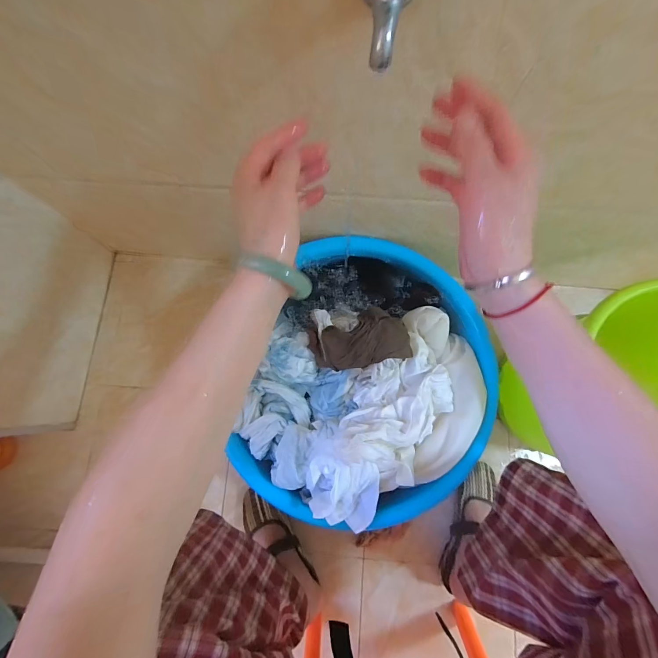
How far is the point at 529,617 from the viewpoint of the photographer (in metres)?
0.431

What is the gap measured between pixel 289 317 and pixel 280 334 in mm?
35

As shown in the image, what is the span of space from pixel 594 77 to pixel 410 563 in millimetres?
793

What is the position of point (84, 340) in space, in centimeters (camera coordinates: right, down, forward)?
(-53.5, 2.4, 70.8)

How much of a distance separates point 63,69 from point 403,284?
20.92 inches

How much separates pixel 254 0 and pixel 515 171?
0.839ft

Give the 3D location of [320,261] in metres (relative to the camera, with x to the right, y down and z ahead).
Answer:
(-0.016, -0.127, 0.609)

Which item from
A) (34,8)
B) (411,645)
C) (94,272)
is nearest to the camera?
(34,8)

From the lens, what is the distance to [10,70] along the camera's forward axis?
34.2 centimetres

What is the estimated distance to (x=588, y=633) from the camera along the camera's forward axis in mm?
326

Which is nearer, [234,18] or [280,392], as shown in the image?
[234,18]

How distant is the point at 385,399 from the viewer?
0.533 meters

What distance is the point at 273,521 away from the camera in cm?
63.4

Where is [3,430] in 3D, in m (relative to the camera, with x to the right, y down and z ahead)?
(-0.569, 0.177, 0.568)

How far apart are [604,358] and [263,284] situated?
0.791 ft

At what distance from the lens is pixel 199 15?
0.280 m

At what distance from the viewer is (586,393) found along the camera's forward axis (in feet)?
0.712

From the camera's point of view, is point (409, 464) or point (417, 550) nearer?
point (409, 464)

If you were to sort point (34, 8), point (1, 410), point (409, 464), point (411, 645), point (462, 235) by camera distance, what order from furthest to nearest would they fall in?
1. point (411, 645)
2. point (1, 410)
3. point (409, 464)
4. point (34, 8)
5. point (462, 235)

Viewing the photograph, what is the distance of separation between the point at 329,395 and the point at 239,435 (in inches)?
6.53

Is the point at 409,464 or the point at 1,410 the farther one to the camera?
the point at 1,410

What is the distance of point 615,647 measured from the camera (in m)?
0.299

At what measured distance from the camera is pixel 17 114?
39.8 cm
